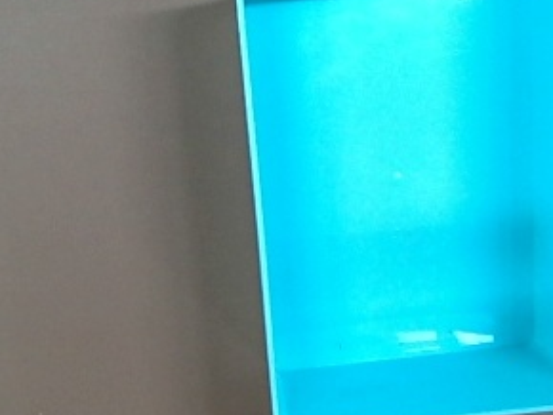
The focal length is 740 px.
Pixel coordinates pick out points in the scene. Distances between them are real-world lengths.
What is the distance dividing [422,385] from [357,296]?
0.283 feet

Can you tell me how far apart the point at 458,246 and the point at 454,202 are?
0.118ft

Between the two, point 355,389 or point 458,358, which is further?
point 458,358

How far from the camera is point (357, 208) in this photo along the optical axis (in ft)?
1.954

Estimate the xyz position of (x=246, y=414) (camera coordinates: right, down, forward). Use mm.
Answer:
(-25, 173, 610)

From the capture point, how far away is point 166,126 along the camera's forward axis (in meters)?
0.566

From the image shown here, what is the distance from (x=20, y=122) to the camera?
1.803 ft

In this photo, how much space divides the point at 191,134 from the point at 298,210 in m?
0.103

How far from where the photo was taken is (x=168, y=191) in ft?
1.882

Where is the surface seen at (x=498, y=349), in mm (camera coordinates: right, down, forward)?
(181, 118, 628)

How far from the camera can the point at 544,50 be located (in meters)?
0.579

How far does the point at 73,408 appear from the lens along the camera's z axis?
1.932ft

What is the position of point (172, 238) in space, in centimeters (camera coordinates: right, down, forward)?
(-8.3, 2.5, 57.9)

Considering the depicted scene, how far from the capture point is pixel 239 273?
0.591m

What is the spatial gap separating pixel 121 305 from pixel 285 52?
0.236 meters

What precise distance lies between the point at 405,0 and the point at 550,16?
0.339ft

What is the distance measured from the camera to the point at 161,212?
0.575 metres

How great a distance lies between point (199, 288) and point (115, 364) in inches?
3.70

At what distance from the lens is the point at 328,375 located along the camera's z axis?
0.599 m

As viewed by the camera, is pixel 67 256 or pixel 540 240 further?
pixel 540 240
